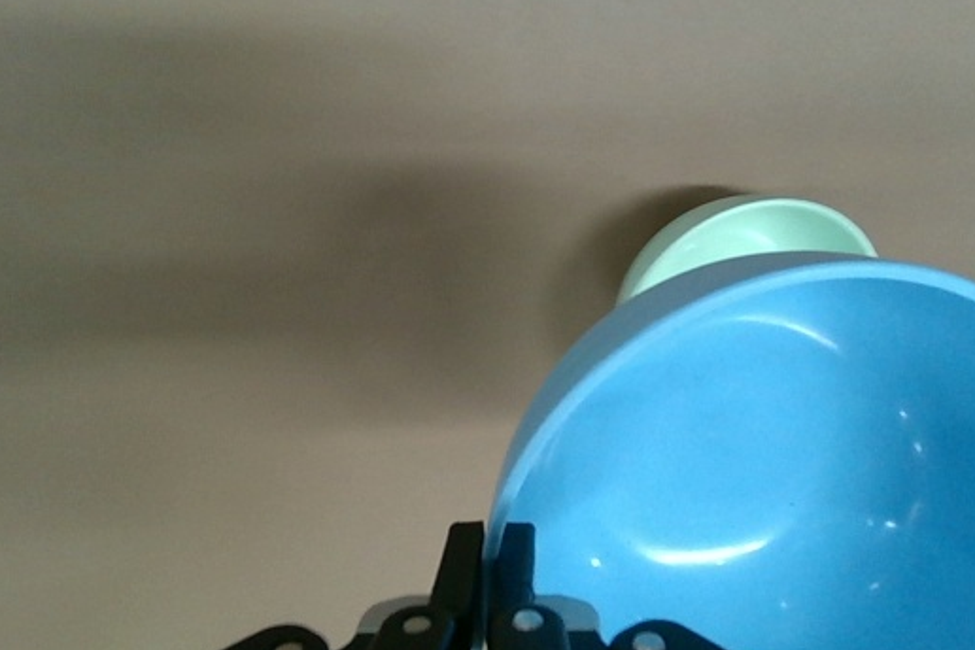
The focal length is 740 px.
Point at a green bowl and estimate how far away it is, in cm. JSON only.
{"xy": [741, 237], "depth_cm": 35.4}
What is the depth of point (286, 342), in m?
0.365
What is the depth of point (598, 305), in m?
0.389
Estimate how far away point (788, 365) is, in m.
0.189
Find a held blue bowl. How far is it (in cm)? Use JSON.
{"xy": [817, 471], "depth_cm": 19.7}
